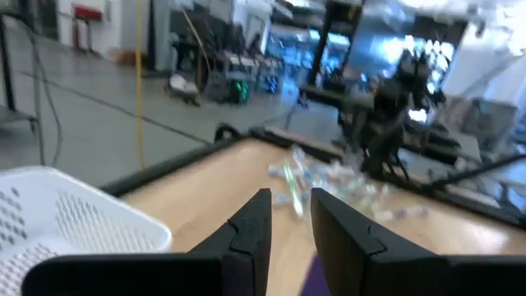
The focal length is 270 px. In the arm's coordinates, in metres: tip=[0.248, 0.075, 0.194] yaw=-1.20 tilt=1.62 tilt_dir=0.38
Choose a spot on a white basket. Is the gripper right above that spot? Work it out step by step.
White basket: at (66, 218)
Spot straight below the gripper: below the picture
Gap right in the picture ≈ -0.202 m
Gap up in the picture ≈ 0.155 m
Picture right, in the arm's axes = (cos(yaw), sin(yaw)) = (cos(-1.20), sin(-1.20)) = (0.362, -0.932)
Picture up, in the arm's axes = (-sin(yaw), cos(yaw)) = (0.932, 0.362)
Move = gap right × picture right + gap up × picture up = -0.202 × (0.362, -0.932) + 0.155 × (0.932, 0.362) = (0.071, 0.244) m
Goal = tip + move = (0.248, 0.075) + (0.071, 0.244) = (0.319, 0.319) m
Distance to move = √(0.071² + 0.244²) = 0.254 m
Lined up (within 0.02 m)? 0.254 ≥ 0.02, so no
